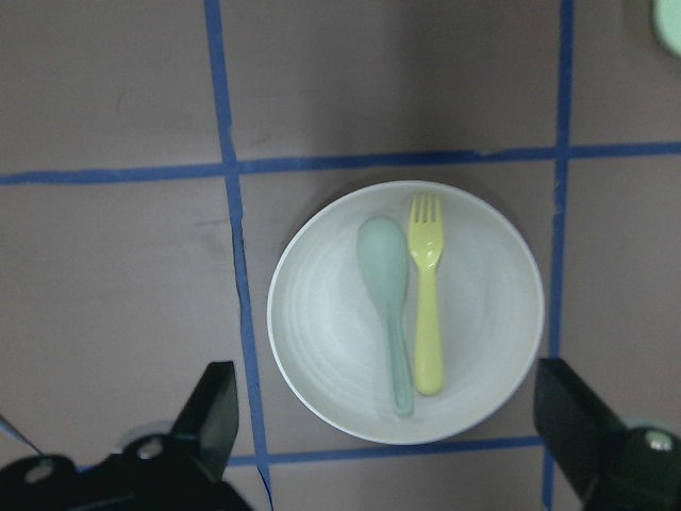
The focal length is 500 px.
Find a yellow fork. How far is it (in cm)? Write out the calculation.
Pixel: (424, 217)
Edges: (424, 194), (426, 394)
Size in pixels = √((426 − 424)² + (394 − 194)²) = 200 px
Actual size ≈ 16.0 cm
Distance from the camera = focal length × actual size / size in pixels = 500 × 16.0 / 200 = 40.0 cm
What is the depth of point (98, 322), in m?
0.380
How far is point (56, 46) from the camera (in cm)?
33.3
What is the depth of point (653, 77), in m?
0.357
